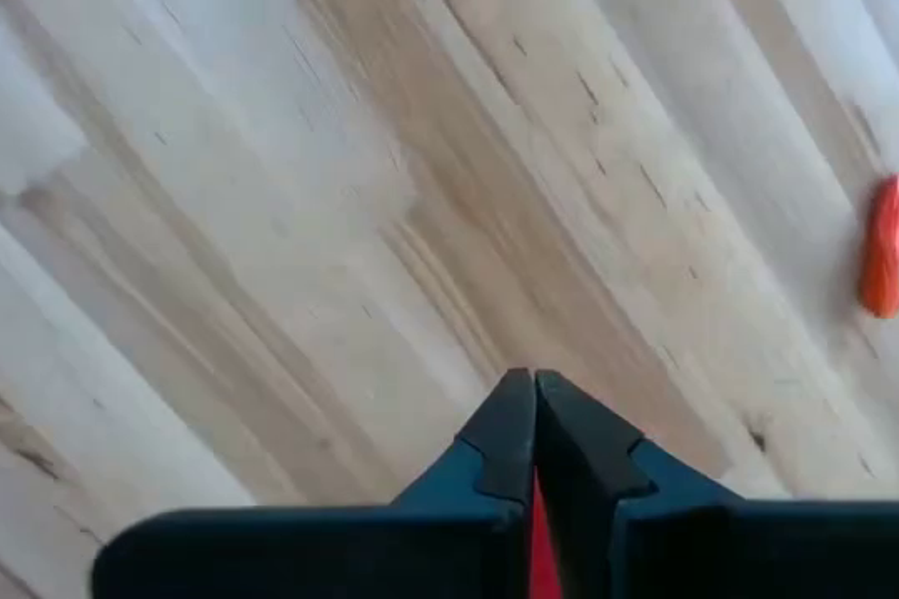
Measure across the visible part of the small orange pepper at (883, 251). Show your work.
Actual size ≈ 5.6 cm
Edges: (880, 317), (887, 181)
Size in the image = sqrt((887 - 880)^2 + (317 - 181)^2) = 136 px
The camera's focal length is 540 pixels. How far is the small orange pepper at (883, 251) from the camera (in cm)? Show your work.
Depth = focal length * actual size / size in the image = 540 * 5.6 / 136 = 22.2 cm
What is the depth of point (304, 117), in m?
0.198
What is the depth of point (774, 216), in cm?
22.0
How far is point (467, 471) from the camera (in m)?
0.065
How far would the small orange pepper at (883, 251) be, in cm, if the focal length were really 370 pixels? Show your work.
Depth = focal length * actual size / size in the image = 370 * 5.6 / 136 = 15.2 cm
